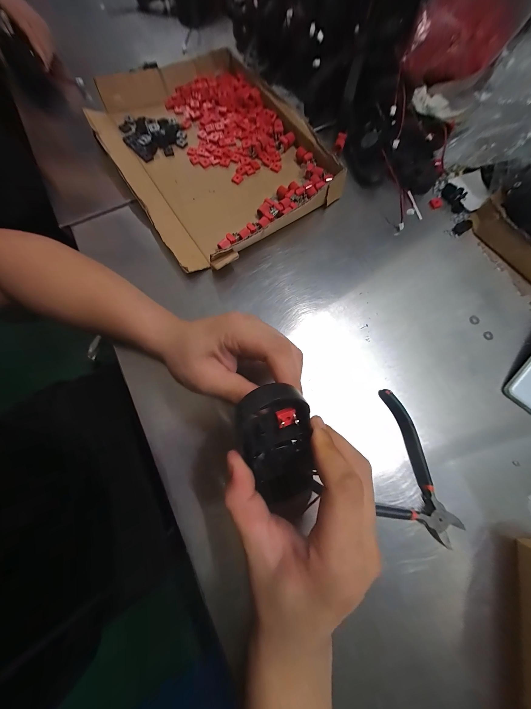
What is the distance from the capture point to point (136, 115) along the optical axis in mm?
359

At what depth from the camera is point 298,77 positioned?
1.189 ft

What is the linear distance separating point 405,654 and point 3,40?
1.071 metres

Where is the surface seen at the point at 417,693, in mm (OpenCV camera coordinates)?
(179, 398, 269)

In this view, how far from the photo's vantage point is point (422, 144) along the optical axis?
1.105 feet

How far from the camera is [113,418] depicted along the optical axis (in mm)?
543

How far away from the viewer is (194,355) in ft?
0.576

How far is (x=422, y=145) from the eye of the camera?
0.337m

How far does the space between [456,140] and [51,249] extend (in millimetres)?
555

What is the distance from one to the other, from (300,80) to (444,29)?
0.213 meters

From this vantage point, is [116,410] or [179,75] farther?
[116,410]

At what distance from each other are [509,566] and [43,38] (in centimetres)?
104.7

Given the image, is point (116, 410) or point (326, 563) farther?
point (116, 410)

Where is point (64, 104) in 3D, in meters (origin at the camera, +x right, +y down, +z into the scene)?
(-0.389, -0.482, 0.441)

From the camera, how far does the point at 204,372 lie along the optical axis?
0.564 ft

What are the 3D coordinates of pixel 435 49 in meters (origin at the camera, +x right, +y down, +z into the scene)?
(0.253, -0.453, 0.339)

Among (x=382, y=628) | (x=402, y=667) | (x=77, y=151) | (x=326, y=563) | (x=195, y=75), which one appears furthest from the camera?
(x=77, y=151)

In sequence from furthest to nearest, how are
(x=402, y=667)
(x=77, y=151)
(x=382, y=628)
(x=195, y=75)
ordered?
(x=77, y=151) > (x=195, y=75) > (x=382, y=628) > (x=402, y=667)

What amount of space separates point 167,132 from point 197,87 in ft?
0.323

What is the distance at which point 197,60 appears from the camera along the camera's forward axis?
0.368 m

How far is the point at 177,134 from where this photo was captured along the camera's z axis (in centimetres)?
35.3

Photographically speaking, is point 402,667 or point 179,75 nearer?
point 402,667

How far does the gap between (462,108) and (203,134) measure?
41.4cm
